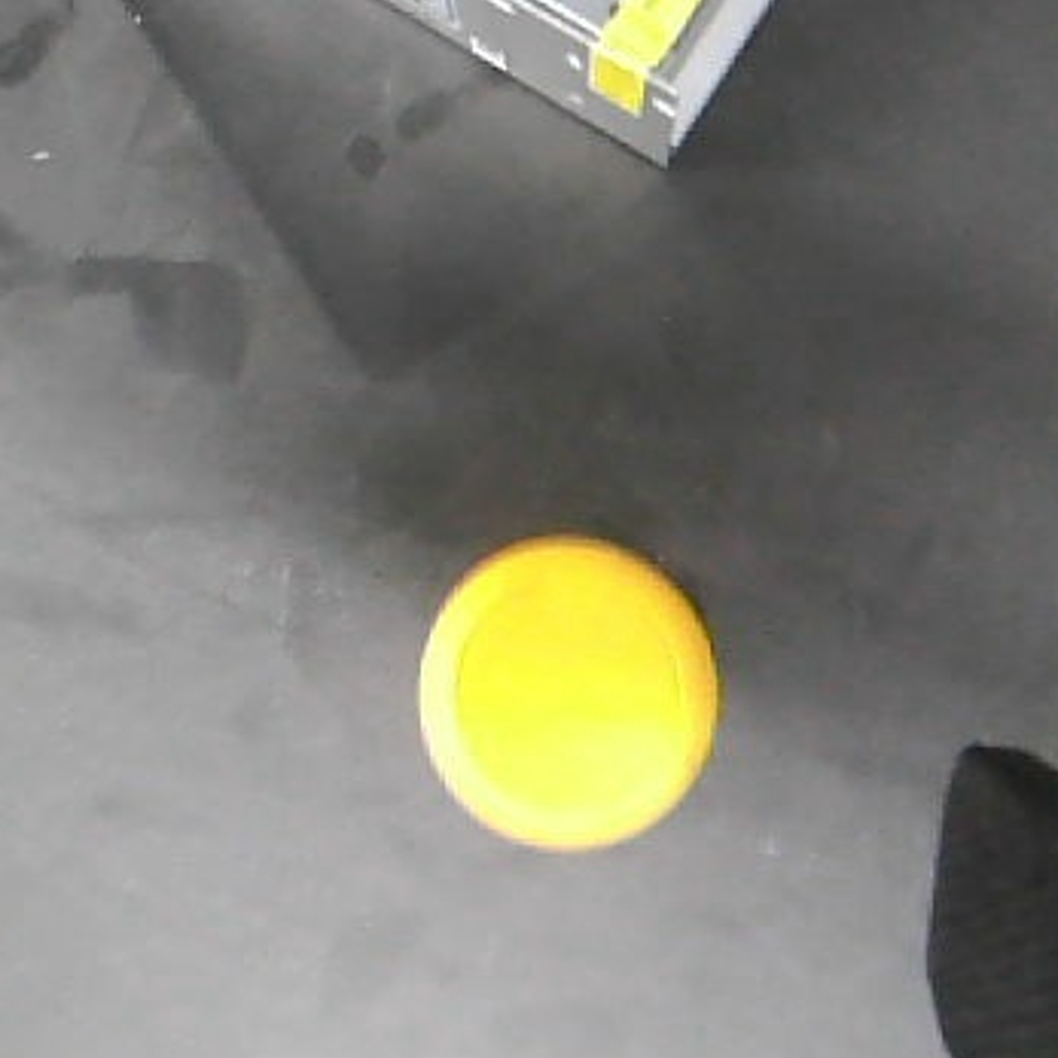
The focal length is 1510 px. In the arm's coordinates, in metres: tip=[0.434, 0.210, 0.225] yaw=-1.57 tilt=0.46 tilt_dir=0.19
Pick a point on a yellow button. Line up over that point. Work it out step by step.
Yellow button: pixel (568, 660)
Spot straight below the gripper: (505, 764)
Error right in the image ≈ 0.008 m
Error up in the image ≈ 0.014 m
Image right, in the arm's axes = (cos(yaw), sin(yaw)) = (cos(-1.57), sin(-1.57)) = (0.001, -1.000)
Image up, in the arm's axes = (-sin(yaw), cos(yaw)) = (1.000, 0.001)
Move = error right × image right + error up × image up = 0.008 × (0.001, -1.000) + 0.014 × (1.000, 0.001) = (0.014, -0.008) m
Goal = tip + move = (0.434, 0.210) + (0.014, -0.008) = (0.448, 0.202) m
Length of the move = √(0.014² + (-0.008)²) = 0.016 m
Already lined up (within 0.02 m)? 0.016 < 0.02, so yes
